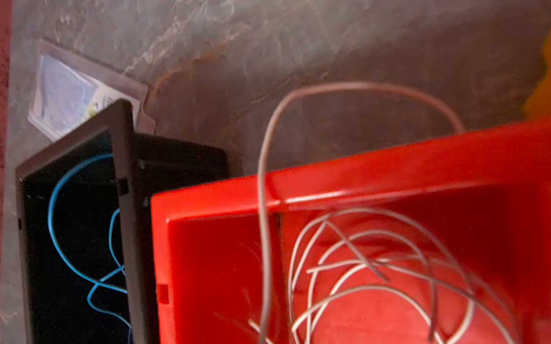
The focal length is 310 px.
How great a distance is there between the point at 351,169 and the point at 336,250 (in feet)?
0.271

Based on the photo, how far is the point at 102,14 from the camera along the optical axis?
11.02 inches

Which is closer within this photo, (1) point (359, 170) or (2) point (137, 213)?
(1) point (359, 170)

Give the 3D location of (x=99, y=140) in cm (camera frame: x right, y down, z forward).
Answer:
(-8.3, -1.4, 14.0)

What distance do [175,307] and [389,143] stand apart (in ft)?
0.374

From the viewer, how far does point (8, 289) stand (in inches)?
14.84

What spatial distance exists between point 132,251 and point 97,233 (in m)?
0.117

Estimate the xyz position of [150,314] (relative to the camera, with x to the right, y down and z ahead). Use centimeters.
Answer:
(-5.0, 5.3, 11.4)

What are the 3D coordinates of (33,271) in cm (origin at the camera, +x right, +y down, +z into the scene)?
(-14.9, 5.6, 17.2)

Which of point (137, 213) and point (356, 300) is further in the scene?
point (356, 300)

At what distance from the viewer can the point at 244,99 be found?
0.193 m

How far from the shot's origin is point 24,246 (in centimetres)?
17.2

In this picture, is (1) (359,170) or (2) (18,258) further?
(2) (18,258)

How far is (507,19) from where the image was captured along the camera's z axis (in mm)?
131

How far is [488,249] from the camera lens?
122 mm

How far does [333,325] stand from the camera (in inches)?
5.96

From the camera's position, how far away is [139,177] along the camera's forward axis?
0.408 ft

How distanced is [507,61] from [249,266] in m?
0.130

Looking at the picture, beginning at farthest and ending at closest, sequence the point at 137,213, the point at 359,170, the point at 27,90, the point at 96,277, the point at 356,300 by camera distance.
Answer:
the point at 27,90 → the point at 96,277 → the point at 356,300 → the point at 137,213 → the point at 359,170

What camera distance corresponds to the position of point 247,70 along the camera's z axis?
19.3 centimetres

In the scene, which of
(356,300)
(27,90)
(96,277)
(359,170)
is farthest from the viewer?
(27,90)

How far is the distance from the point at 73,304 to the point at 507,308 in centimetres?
23.1

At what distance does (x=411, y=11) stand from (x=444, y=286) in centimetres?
11.1
